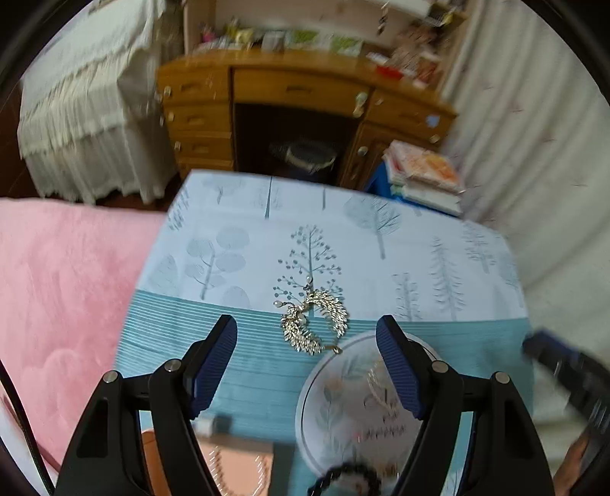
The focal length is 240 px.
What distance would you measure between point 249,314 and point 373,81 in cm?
79.4

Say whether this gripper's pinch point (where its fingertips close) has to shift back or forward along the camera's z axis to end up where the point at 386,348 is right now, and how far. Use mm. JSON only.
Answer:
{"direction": "back", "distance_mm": 31}

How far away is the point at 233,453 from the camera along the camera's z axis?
0.457ft

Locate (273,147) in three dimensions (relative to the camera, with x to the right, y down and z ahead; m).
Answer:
(-0.148, -0.546, 1.056)

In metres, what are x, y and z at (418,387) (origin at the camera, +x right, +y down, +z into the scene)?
(0.039, 0.044, 0.065)

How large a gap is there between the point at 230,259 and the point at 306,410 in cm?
19.7

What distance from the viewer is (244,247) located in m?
0.293

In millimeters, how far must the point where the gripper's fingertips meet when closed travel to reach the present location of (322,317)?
136

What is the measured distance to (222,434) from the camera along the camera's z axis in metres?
0.179

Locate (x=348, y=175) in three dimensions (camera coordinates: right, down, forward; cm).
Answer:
(19.5, -36.7, 97.3)

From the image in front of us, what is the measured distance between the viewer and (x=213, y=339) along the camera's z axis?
90 millimetres

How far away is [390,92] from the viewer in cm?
61.2

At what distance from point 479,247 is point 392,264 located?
216mm

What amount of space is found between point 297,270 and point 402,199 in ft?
1.732

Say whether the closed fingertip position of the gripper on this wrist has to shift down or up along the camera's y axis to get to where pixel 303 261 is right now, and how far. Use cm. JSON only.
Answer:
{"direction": "up", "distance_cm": 3.2}

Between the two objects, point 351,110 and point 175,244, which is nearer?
point 175,244

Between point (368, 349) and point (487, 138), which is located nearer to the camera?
point (368, 349)

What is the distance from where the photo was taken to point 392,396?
221 mm

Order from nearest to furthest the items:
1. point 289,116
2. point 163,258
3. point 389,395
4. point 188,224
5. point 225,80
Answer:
1. point 389,395
2. point 163,258
3. point 188,224
4. point 225,80
5. point 289,116

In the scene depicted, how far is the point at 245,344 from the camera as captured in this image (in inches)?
9.25

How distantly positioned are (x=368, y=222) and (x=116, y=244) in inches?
20.13

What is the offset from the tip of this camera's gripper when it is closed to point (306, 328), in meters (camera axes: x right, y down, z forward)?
(0.004, 0.042, 0.122)

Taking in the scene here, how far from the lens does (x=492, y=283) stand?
31.8 cm

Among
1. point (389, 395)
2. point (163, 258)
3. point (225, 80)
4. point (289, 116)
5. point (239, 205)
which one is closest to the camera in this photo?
point (389, 395)

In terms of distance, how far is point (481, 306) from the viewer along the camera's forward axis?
0.293 metres

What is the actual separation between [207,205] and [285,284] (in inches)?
6.59

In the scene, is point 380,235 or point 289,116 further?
point 289,116
